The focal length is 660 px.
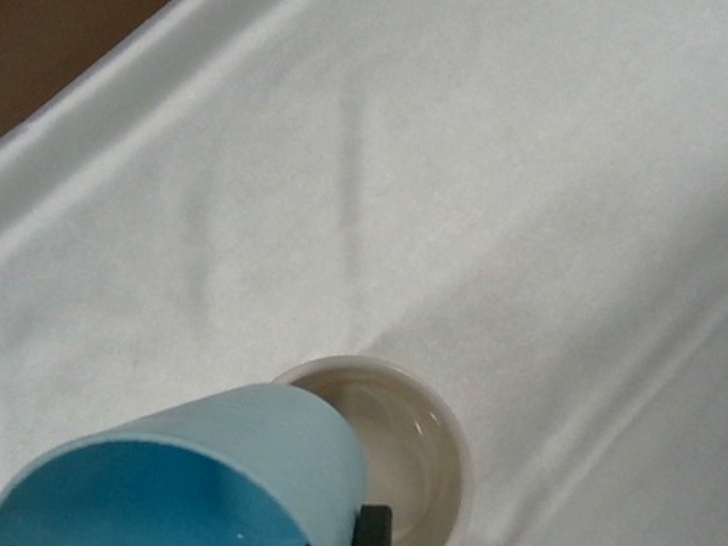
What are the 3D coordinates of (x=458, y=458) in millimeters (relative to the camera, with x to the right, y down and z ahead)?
(39, 76, 264)

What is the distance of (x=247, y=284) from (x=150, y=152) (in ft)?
0.299

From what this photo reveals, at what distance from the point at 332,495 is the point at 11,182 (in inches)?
11.52

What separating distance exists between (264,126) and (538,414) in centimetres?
21.1

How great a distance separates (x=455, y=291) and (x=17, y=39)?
0.917 ft

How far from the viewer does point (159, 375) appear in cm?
33.8

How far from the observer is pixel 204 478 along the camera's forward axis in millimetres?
204

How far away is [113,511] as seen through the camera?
170 millimetres

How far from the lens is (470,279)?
345 millimetres

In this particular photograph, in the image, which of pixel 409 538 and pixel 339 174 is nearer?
pixel 409 538

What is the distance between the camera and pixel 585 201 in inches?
13.86

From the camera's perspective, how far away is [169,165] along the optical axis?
1.190 feet

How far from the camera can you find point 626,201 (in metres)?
0.351

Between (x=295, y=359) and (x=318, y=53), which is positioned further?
(x=318, y=53)

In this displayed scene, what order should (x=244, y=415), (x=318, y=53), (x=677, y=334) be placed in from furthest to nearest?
(x=318, y=53)
(x=677, y=334)
(x=244, y=415)

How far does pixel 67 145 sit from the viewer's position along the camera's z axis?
1.183ft

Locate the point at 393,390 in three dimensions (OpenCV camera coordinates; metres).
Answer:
(0.015, 0.057, 0.317)

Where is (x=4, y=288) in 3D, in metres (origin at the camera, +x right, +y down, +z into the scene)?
(-0.187, 0.008, 0.350)

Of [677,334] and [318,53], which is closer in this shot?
[677,334]

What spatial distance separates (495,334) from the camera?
33.8 cm

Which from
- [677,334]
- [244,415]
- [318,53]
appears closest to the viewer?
[244,415]

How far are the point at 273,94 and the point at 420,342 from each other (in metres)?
0.158

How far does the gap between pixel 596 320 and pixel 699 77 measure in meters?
0.153
